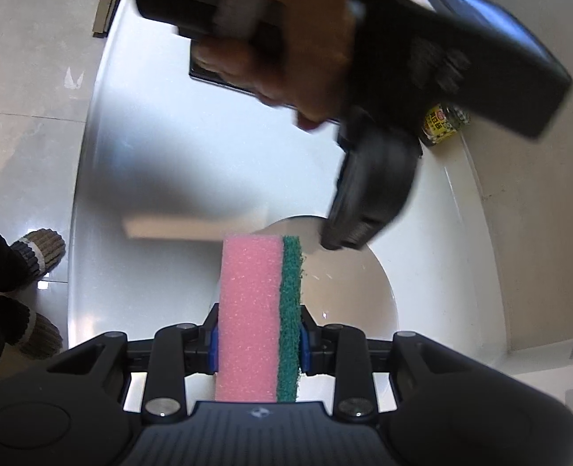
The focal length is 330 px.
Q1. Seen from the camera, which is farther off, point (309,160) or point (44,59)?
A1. Point (44,59)

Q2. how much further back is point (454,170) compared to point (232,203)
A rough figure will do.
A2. About 10 inches

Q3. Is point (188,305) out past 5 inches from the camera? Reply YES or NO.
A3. YES

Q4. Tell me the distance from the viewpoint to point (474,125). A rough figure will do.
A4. About 21 inches

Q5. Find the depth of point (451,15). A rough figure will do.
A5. About 3 inches

